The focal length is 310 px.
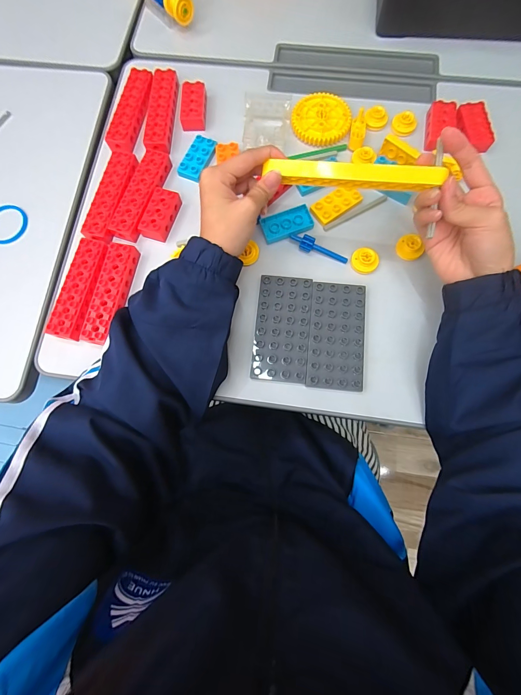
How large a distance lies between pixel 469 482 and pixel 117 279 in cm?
43.6

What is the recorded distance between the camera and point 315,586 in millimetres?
263

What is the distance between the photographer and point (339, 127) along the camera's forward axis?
1.373 feet

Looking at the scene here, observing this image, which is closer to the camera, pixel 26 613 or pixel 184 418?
pixel 26 613

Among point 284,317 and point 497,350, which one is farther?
point 284,317

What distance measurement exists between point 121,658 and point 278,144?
0.53 metres

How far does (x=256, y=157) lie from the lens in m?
0.30

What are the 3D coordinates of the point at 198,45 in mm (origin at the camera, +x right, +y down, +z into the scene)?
(-101, -492, 501)

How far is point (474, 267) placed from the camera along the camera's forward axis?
0.29 metres

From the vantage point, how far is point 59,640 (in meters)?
0.19

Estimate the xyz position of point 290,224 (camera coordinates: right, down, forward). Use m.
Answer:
(0.039, -0.157, 0.391)

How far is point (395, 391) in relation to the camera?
13.77 inches

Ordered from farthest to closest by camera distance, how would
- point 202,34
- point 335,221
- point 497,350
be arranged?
point 202,34, point 335,221, point 497,350

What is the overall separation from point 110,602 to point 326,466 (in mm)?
292

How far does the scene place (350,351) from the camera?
1.146 ft

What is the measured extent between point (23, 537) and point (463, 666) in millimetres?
313

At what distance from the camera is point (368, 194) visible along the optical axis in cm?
39.9

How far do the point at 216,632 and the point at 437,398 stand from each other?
277 mm

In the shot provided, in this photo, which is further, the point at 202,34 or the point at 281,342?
the point at 202,34

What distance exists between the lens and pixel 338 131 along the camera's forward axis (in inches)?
16.48

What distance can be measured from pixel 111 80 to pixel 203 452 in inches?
22.59

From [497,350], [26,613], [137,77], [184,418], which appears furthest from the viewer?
[137,77]

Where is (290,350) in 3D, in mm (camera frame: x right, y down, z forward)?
(35, 3, 353)
